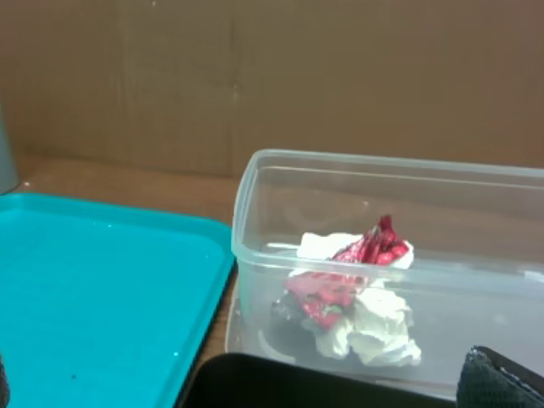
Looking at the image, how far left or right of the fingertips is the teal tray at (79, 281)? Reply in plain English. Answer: Roughly 13.5cm to the left for the teal tray.
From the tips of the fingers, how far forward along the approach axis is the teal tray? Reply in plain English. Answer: Approx. 27.8cm.
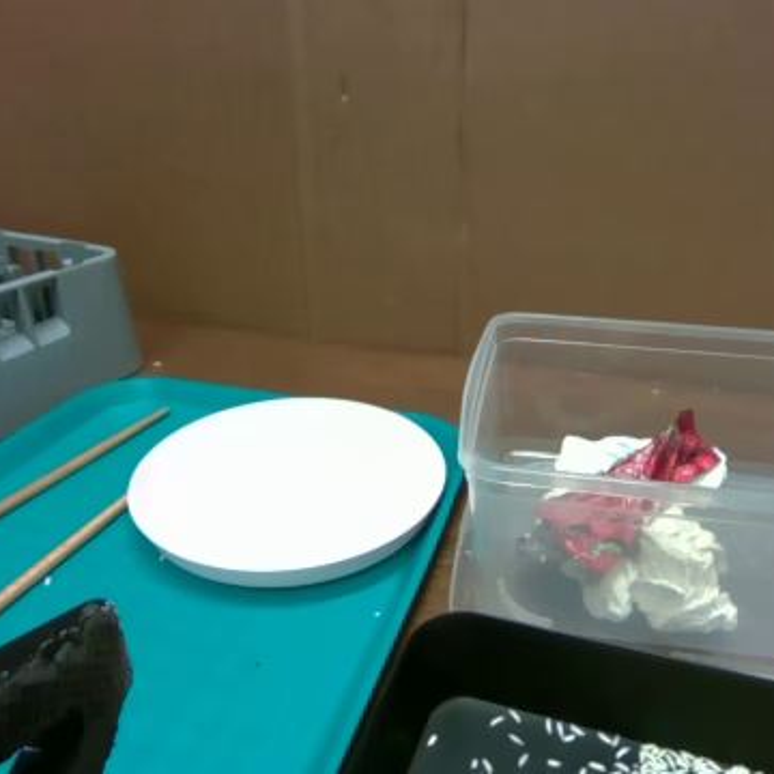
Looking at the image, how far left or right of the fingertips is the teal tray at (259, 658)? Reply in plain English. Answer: Roughly 9.1cm to the left for the teal tray.
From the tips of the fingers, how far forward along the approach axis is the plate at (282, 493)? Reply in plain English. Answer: Approx. 28.9cm.
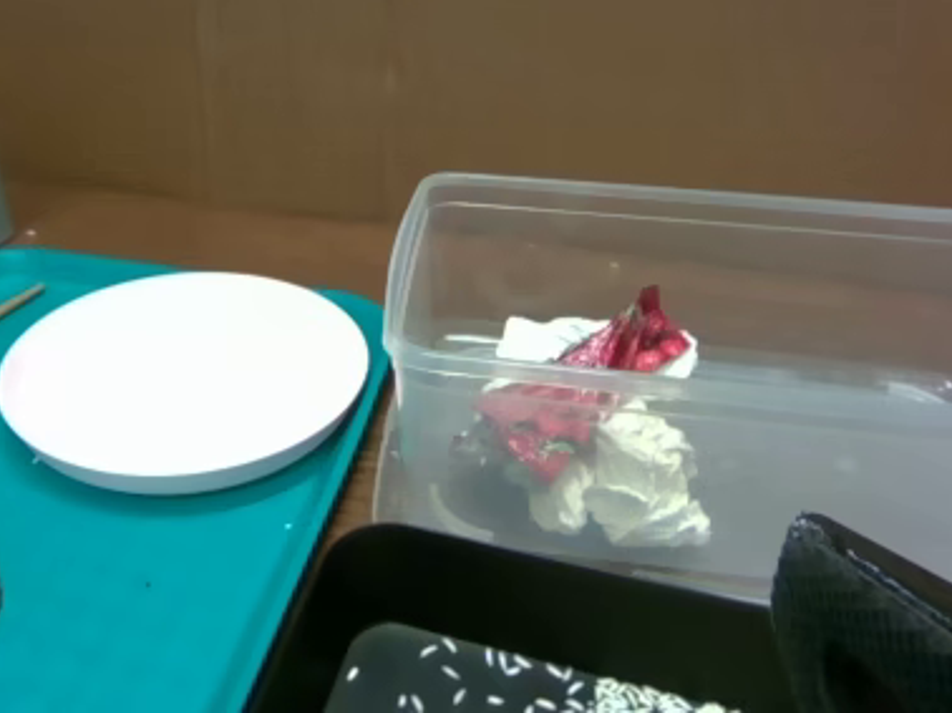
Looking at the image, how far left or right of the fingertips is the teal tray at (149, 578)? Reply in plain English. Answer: Roughly 9.1cm to the left for the teal tray.
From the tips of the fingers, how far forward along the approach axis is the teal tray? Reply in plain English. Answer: Approx. 16.5cm.
